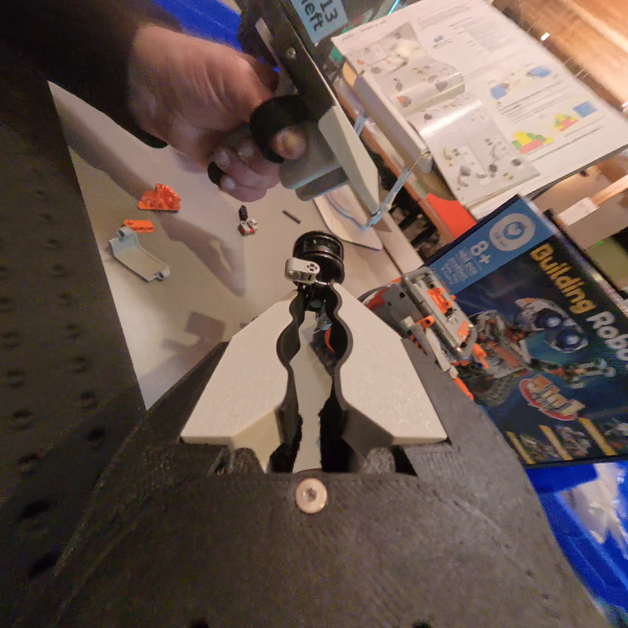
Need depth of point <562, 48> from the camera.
4607 mm
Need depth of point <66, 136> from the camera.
240 mm
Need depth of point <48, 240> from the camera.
171 mm
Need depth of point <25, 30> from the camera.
177 mm
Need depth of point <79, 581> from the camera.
42 mm
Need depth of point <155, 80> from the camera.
185 mm
